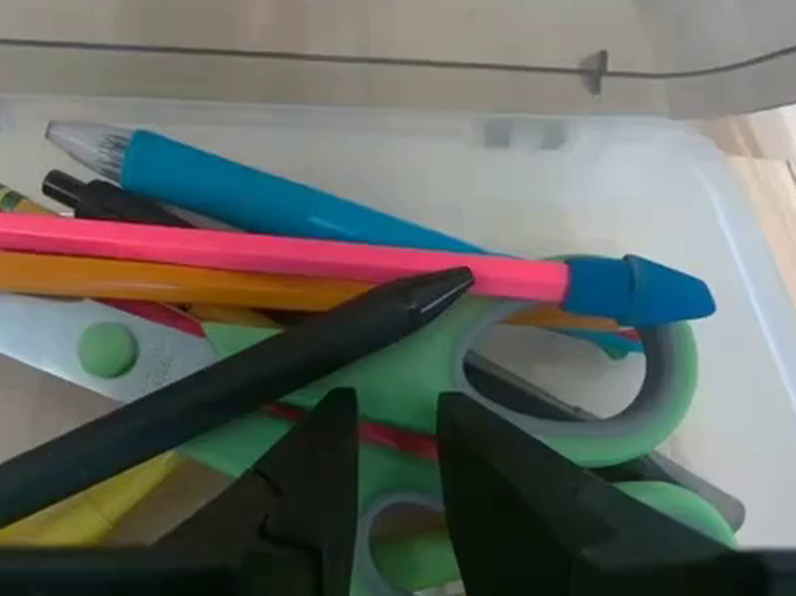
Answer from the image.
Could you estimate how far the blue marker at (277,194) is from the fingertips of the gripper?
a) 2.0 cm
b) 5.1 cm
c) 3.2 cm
b
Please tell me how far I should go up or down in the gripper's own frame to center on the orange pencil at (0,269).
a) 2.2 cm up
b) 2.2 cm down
a
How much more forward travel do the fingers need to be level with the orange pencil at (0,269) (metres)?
0.012 m
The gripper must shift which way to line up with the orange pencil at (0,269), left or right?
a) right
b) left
b
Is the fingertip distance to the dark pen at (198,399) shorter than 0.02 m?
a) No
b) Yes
a
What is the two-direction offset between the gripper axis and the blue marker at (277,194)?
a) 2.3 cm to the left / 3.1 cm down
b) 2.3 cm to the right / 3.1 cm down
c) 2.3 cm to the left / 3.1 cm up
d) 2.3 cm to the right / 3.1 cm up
c
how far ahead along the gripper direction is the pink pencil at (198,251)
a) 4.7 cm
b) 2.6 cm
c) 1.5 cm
c
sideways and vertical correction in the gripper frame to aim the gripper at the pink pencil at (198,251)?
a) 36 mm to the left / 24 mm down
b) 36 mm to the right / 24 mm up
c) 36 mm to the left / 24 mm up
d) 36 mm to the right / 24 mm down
c
